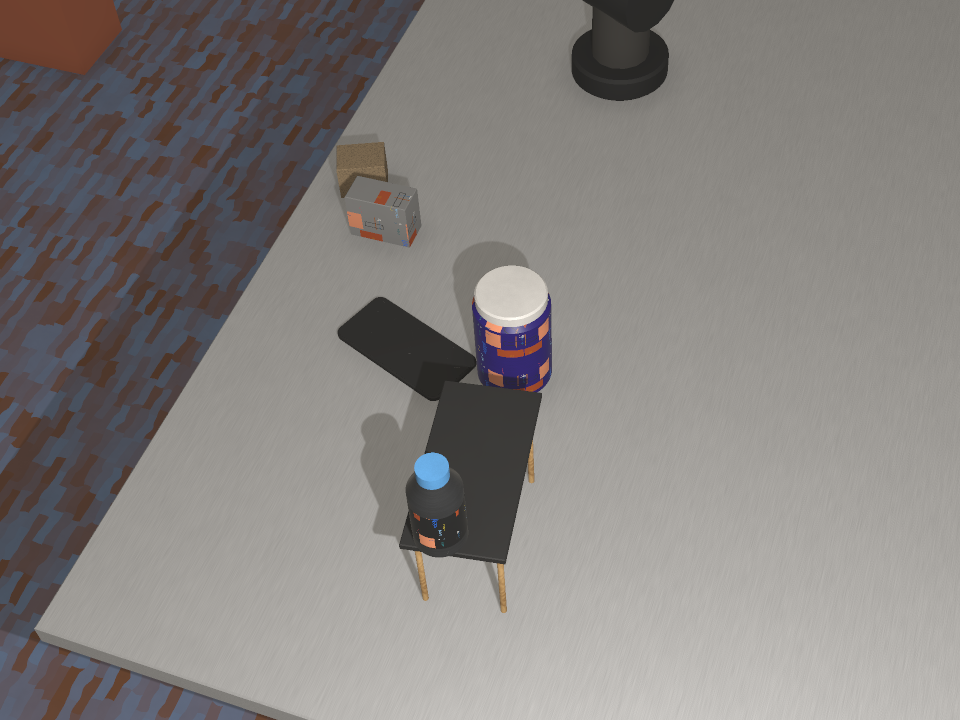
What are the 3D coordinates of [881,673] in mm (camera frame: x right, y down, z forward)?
(380, 297, 1279)

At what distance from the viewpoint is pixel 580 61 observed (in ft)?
5.970

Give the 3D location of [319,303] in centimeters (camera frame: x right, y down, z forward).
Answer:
(-19.2, -6.7, 161.3)

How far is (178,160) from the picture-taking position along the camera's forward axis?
9.132ft

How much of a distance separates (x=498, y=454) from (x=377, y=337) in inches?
12.53

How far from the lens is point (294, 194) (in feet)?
8.865

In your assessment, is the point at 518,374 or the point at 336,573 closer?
the point at 336,573

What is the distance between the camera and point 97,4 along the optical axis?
295.3cm

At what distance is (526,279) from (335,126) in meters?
1.490

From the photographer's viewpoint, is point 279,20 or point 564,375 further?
point 279,20

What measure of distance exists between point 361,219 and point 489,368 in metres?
0.299

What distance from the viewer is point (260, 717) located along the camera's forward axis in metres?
1.998

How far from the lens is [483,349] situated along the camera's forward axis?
145.7cm

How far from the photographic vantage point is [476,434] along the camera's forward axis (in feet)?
4.324

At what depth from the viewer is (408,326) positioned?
1.572 metres

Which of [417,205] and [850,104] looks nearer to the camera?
[417,205]

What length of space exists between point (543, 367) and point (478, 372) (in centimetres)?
7.8
